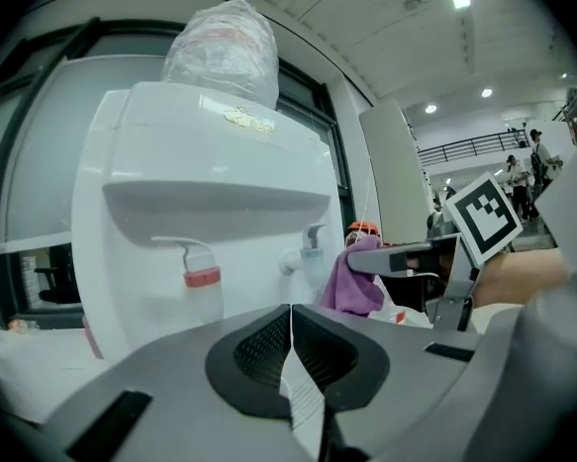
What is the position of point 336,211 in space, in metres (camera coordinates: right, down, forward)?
(0.075, -0.031, 0.224)

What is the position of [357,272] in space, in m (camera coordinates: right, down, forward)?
(0.089, 0.053, 0.179)

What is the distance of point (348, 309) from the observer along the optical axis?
6.47 inches

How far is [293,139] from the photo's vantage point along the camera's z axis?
0.164 meters

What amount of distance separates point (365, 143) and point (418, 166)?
0.546 meters

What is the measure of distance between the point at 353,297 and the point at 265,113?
241 mm

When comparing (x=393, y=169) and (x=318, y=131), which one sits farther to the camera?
(x=318, y=131)

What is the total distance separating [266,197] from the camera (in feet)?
0.514

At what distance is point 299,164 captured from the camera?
6.56 inches

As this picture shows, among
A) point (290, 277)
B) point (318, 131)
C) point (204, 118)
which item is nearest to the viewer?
point (204, 118)

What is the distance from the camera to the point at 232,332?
0.207 ft

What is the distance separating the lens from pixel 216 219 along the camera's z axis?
0.457 feet

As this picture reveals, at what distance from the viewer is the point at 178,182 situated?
9.1 cm

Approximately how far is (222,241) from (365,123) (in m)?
1.745

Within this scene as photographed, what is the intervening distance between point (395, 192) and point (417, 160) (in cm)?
32.8

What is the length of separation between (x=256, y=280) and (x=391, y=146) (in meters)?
1.545

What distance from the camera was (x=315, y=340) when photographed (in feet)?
0.248

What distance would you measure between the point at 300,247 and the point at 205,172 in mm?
149

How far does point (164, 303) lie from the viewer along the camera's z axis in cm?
10.1

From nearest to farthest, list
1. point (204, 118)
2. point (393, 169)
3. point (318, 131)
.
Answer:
point (204, 118), point (393, 169), point (318, 131)

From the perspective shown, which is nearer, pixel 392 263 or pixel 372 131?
pixel 392 263

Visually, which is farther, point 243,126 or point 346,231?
point 346,231

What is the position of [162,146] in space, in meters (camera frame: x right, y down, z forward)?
(-0.092, -0.062, 0.082)
